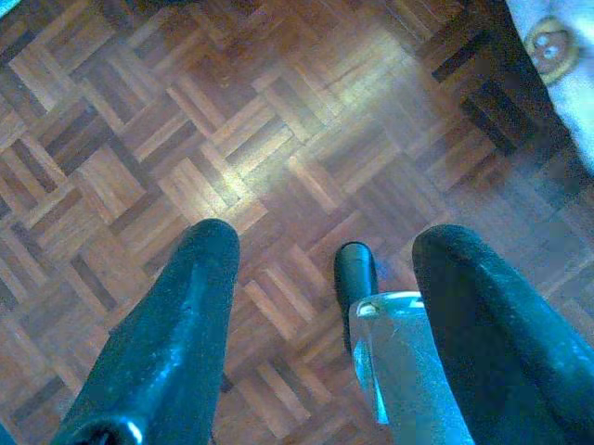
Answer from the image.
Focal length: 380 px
[INFO] the point at [316, 187] observed depth (centimetres): 67.5
[INFO] the point at [174, 93] ↔ the point at [219, 128] distance (centimetres): 11.0
[INFO] the point at [493, 350] distance from viewpoint (centimetres): 6.5
[INFO] measured depth of the point at [189, 104] (centimetres): 69.5
[INFO] the point at [174, 93] depth value (centimetres): 69.8
[INFO] camera-to-point at [219, 128] distance (centimetres): 69.0
[INFO] the point at [497, 101] distance from viewpoint (centimetres): 65.8
[INFO] distance the point at [316, 187] to the point at [189, 104] (centimetres): 28.3
